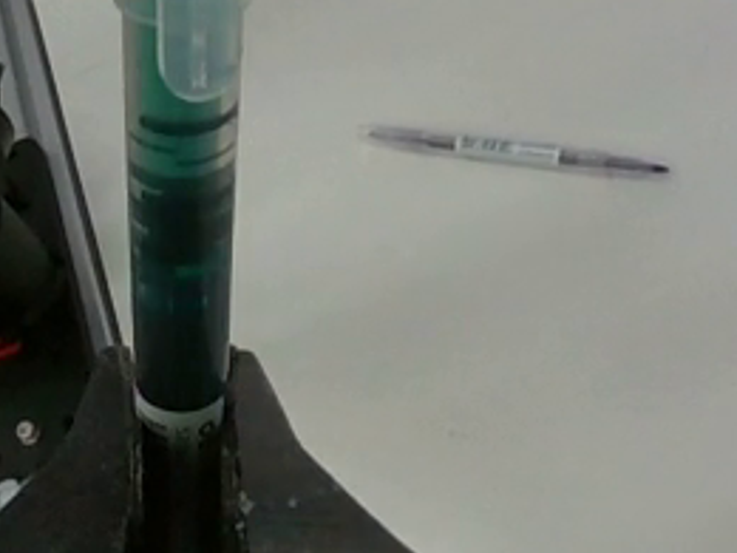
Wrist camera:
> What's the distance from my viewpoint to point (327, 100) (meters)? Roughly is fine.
0.57 m
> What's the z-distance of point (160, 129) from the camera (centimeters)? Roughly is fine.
9 cm
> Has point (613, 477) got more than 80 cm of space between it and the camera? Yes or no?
No
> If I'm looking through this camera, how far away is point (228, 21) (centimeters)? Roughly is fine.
9 cm
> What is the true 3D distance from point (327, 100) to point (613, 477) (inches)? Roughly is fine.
9 in
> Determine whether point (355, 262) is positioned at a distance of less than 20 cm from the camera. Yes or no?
No
